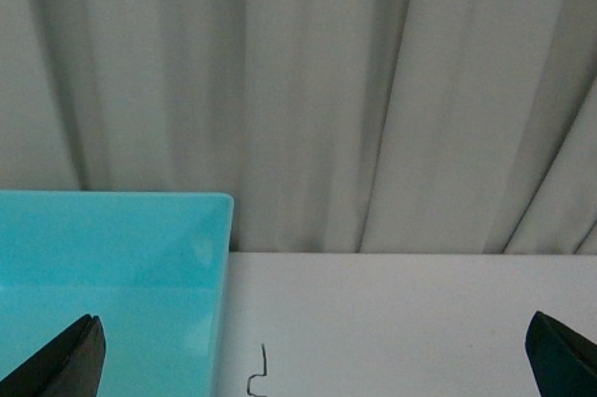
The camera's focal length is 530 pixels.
Input: What is the projected distance from the fingertips to the turquoise bin near (23, 305) along the approach direction? Answer in a sentence.
Output: Along where the gripper points, the separation between its tips and the turquoise bin near (23, 305) is 11.3in.
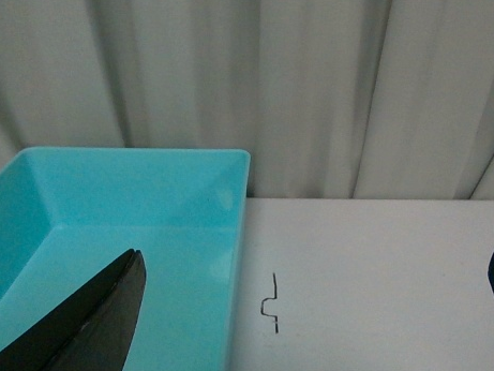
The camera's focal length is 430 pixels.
Input: What is the projected distance from the fingertips to the thin black squiggle near (275, 288) along the approach direction? Answer in a sentence.
Output: Along where the gripper points, the separation between its tips and the thin black squiggle near (275, 288) is 9.0in.
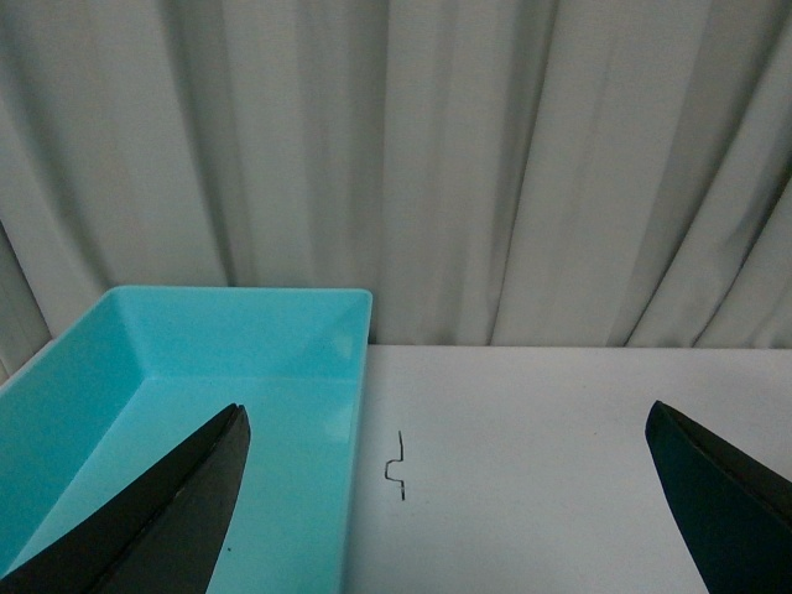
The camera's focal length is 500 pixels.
Input: What is the projected distance from the fingertips to the turquoise bin near (161, 421) along the approach direction? Answer in a sentence.
Output: Along where the gripper points, the separation between its tips and the turquoise bin near (161, 421) is 10.0in.
